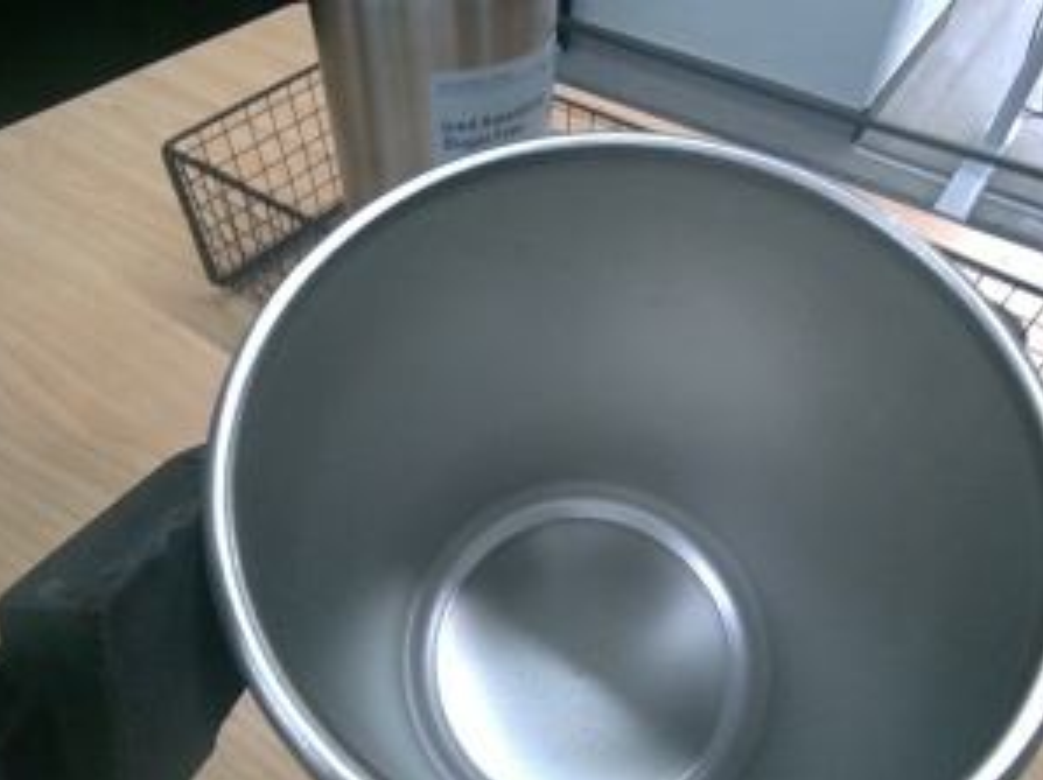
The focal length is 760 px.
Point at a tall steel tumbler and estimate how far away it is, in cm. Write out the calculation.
Pixel: (428, 82)
Edges: (330, 104), (551, 104)
Size in the image = 551 - 330 = 221 px
Physical size ~ 7.9 cm
Depth = focal length * physical size / size in the image = 760 * 7.9 / 221 = 27.2 cm
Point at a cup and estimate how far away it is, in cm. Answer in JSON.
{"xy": [603, 526], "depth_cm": 12.5}
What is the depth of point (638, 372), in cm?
10.7
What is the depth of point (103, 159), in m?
0.451
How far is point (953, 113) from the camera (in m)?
1.823
